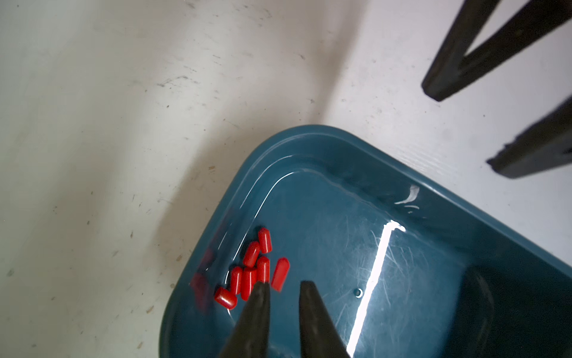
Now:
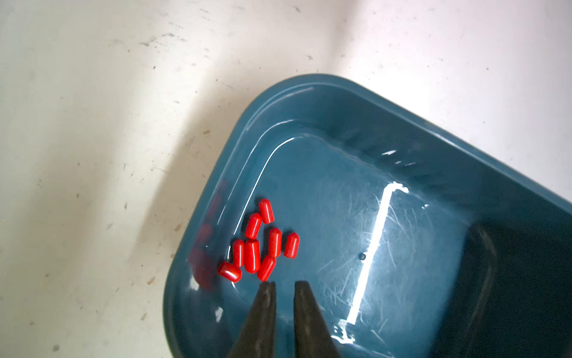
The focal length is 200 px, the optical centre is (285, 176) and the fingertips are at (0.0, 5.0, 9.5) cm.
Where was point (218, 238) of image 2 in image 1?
[218, 263]
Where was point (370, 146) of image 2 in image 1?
[368, 185]
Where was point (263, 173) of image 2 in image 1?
[264, 204]
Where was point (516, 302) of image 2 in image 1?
[513, 356]
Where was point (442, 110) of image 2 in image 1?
[439, 154]
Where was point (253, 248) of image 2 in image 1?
[250, 276]
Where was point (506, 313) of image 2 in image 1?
out of view
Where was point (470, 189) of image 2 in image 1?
[466, 236]
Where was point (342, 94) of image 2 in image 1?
[342, 144]
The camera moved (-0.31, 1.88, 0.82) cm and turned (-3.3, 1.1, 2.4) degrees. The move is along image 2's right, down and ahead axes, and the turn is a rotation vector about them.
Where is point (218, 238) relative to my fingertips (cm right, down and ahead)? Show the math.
Same point in image 1: (218, 263)
Lens distortion: small, but non-square pixels can throw off triangulation
Estimated depth: about 14.8 cm
Right of the camera: about -5.0 cm
Down from the camera: about 4.3 cm
From the fingertips = (right, down, depth) - fingertips = (-5.0, 4.3, 14.8) - (0.0, 5.0, 9.5) = (-5.0, -0.7, 5.3) cm
Is that point where the fingertips would close? no
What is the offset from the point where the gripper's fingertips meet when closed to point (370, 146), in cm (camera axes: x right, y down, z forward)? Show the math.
Same point in image 1: (368, 185)
Lens distortion: small, but non-square pixels can throw off triangulation
Estimated depth: about 15.6 cm
Right of the camera = (x - centre x) * depth / focal length = (370 - 285) * 15.6 / 200 = 6.6 cm
Down from the camera = (y - centre y) * depth / focal length = (146 - 176) * 15.6 / 200 = -2.3 cm
From the fingertips = (right, down, depth) - fingertips = (6.6, -2.3, 15.6) - (0.0, 5.0, 9.5) = (6.6, -7.3, 6.1) cm
Is that point where the fingertips would close? no
